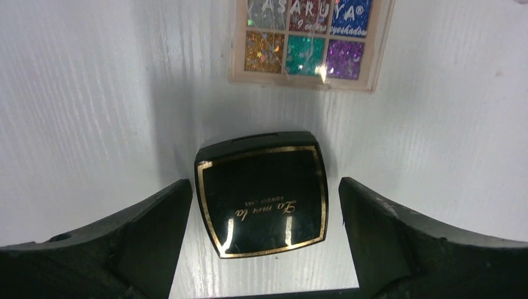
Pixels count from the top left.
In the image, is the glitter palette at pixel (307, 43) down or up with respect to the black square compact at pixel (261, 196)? up
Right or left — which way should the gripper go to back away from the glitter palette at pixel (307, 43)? left
